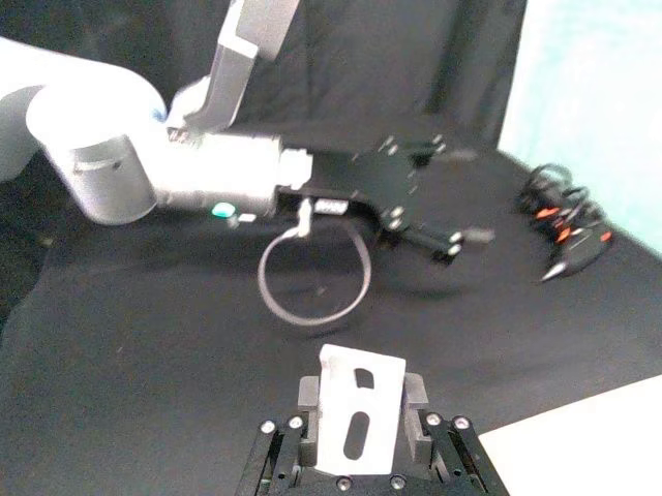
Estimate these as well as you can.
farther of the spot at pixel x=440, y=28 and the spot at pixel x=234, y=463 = the spot at pixel x=440, y=28
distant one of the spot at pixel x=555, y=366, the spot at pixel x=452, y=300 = the spot at pixel x=452, y=300
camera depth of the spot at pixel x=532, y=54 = 869 millimeters
